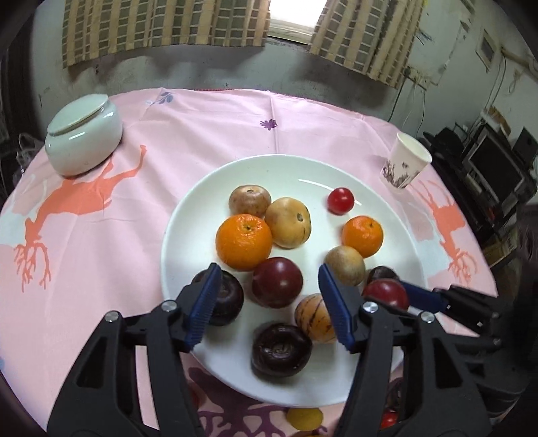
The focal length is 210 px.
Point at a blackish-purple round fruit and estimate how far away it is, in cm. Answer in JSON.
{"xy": [280, 350], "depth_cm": 11.6}
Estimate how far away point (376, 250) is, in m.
0.190
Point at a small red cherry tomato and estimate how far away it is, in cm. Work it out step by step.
Pixel: (340, 200)
Edges: (340, 187), (340, 215)
Span in the image = 215 - 187 = 28 px
True span ~ 3.2 cm
Depth = focal length * true span / span in the image = 210 * 3.2 / 28 = 24.0 cm
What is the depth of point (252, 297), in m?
0.160
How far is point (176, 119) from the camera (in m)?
0.289
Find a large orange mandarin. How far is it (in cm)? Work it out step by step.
Pixel: (243, 242)
Edges: (216, 231), (270, 252)
Span in the image = sqrt((270 - 216)**2 + (252 - 231)**2) = 58 px
True span ~ 4.5 cm
Depth = focal length * true span / span in the image = 210 * 4.5 / 58 = 16.3 cm
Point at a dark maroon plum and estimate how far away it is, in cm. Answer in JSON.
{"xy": [277, 282], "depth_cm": 13.6}
